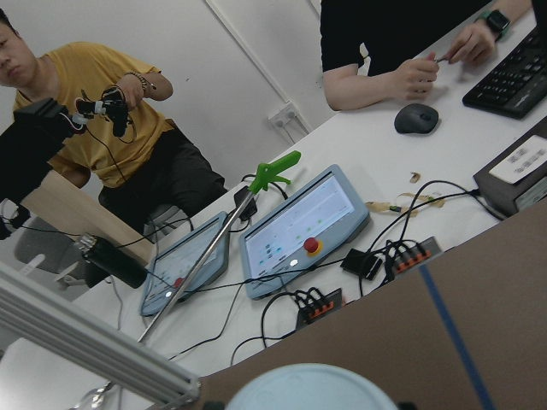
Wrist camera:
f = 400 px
> Which is nearer to bumping into the top border of the picture: the mouse or the tablet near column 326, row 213?
the mouse
> After rotating the image 360 degrees, is the tablet on the right or left of the mouse?
left
> When pixel columns are numbered from the left, which object has the smaller column index, the tablet or the mouse?
the tablet
